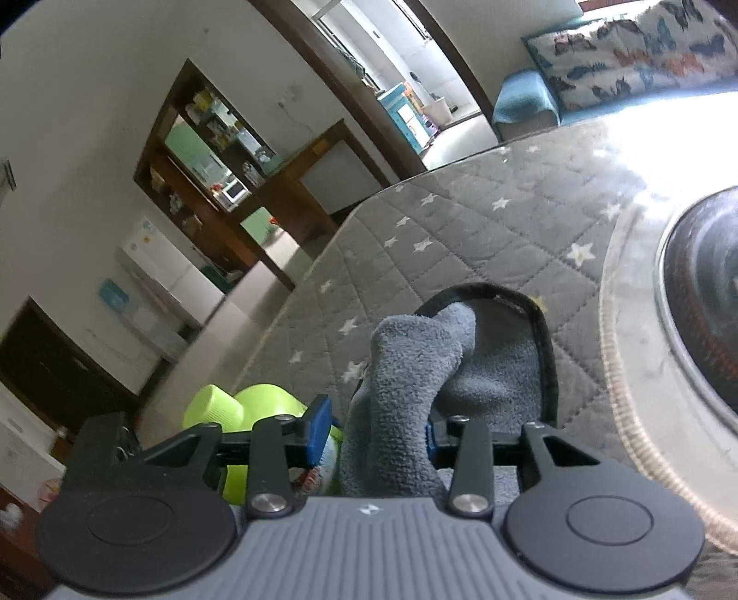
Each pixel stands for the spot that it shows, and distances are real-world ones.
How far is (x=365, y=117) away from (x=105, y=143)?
3.38 m

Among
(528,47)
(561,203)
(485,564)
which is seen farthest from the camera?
(528,47)

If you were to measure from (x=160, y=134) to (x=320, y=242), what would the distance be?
2.43m

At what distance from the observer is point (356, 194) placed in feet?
8.84

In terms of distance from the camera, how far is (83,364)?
10.211 ft

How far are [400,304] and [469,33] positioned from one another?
2.00m

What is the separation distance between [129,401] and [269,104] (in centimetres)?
380.9

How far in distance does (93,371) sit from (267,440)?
466.6 centimetres

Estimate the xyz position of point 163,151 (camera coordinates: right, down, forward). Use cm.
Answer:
(-257.2, -210.8, 332.3)

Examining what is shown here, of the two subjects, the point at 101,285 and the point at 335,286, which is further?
the point at 101,285

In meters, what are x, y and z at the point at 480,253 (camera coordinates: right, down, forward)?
(0.107, -0.066, 0.319)

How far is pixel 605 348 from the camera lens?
0.18 m

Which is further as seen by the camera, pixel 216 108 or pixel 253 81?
pixel 216 108

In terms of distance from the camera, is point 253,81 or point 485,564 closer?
point 485,564

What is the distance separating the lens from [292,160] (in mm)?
1881

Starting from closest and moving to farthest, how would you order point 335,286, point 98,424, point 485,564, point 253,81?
point 485,564 < point 98,424 < point 335,286 < point 253,81

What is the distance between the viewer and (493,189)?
1.271 ft

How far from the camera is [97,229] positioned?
10.394 ft

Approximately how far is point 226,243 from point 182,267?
0.64 meters

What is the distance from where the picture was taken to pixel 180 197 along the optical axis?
3.67 meters

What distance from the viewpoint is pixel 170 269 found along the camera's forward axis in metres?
3.65

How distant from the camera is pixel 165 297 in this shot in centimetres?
374.7

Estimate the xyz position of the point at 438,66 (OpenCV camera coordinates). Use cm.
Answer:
(87.1, -324.5, 344.4)
